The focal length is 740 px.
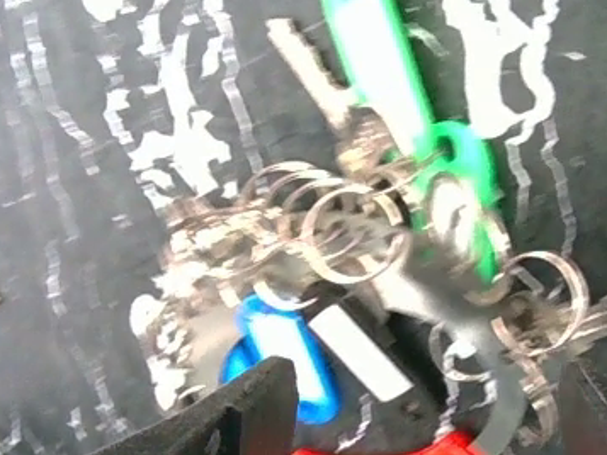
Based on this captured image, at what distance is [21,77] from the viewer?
10.96 inches

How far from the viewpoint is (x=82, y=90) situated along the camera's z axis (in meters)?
0.257

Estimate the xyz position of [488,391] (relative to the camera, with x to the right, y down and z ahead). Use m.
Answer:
(0.046, 0.041, 0.179)

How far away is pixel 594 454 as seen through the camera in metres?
0.107

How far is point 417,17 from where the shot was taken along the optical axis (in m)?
0.162

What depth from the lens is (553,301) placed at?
158 millimetres

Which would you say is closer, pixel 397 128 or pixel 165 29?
pixel 397 128

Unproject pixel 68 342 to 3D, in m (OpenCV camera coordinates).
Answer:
(-0.093, 0.048, 0.323)

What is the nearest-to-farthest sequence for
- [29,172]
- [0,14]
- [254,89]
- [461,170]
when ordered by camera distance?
[461,170] → [254,89] → [0,14] → [29,172]

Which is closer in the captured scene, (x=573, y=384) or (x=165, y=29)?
(x=573, y=384)

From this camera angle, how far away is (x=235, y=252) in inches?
8.61

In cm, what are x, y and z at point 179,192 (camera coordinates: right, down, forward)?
(-3.6, -1.0, 23.9)

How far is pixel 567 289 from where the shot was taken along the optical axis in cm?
15.5

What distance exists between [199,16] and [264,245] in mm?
63

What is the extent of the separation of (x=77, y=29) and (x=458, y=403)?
16.1 centimetres

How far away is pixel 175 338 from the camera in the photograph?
26.2 cm

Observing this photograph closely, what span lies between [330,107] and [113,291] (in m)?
0.135

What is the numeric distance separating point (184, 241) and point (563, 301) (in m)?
0.127

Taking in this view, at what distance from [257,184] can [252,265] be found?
23 mm

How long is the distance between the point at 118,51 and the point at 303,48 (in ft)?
0.244

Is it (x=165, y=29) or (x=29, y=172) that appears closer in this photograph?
(x=165, y=29)

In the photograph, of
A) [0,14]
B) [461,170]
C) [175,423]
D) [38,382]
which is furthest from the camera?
[38,382]

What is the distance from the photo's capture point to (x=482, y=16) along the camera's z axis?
5.92 inches
